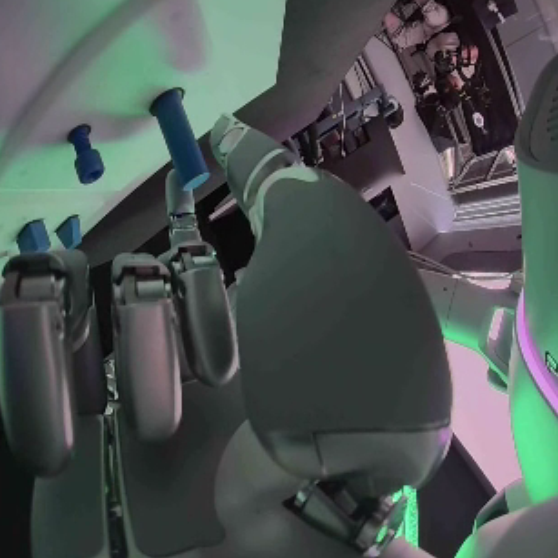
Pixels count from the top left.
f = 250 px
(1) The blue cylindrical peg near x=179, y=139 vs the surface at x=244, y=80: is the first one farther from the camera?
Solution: No.
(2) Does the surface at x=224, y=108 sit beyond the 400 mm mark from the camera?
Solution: No.
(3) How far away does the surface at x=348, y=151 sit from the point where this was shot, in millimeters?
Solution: 1416
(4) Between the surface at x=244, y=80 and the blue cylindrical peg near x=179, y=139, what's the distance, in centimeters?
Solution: 8.5
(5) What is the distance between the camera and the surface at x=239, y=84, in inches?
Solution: 6.1
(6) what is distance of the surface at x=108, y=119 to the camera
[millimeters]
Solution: 85
